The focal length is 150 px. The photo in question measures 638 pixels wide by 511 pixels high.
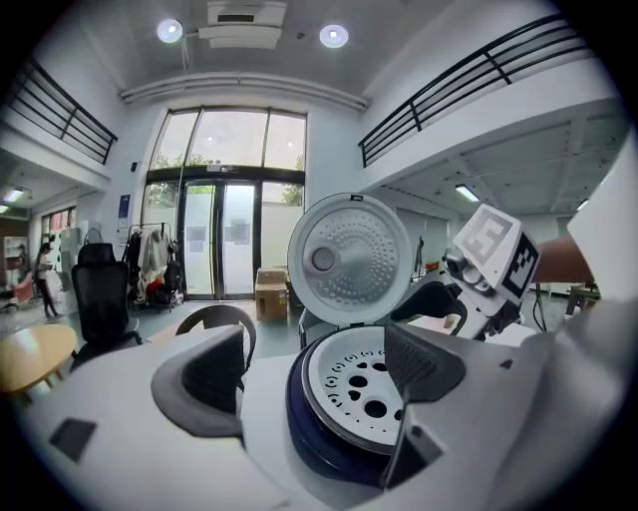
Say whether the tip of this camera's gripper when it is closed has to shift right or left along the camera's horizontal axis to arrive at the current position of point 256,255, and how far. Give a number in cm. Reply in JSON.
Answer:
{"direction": "left", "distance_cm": 152.4}

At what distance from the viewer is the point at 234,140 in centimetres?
309.9

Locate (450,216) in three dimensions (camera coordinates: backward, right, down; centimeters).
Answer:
(-563.1, 600.2, -172.9)

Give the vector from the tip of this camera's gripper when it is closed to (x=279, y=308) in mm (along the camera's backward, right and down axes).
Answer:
(-2629, -758, 992)

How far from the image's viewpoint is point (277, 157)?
350.8cm

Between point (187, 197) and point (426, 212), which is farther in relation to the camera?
point (426, 212)

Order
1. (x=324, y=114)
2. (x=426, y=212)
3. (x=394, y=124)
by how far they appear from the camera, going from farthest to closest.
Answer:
(x=426, y=212)
(x=324, y=114)
(x=394, y=124)

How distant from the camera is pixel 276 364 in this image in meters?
0.472

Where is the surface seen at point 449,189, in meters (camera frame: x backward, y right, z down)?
(-3.542, 3.881, -1.934)

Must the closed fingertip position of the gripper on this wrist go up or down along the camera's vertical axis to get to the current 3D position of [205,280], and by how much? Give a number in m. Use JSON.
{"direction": "down", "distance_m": 0.604}

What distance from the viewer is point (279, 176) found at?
3548 millimetres

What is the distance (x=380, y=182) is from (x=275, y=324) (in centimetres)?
375.4

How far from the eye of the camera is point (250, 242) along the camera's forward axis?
3.488m

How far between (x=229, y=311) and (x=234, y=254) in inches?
101.97

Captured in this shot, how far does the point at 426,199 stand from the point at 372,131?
3.150m

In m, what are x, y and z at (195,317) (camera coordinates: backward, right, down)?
(-1.017, -1.035, 0.540)

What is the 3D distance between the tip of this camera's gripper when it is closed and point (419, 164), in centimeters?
327.9

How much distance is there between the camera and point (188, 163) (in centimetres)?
275.9

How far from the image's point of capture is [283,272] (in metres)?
3.200

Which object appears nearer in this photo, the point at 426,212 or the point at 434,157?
the point at 434,157

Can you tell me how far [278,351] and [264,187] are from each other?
139.56 inches

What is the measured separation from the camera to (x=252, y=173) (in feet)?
10.911

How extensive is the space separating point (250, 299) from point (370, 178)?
4.218 metres

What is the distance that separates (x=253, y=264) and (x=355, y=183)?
11.331 ft

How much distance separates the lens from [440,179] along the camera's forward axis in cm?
310.0

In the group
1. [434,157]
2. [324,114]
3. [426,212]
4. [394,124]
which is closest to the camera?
[434,157]
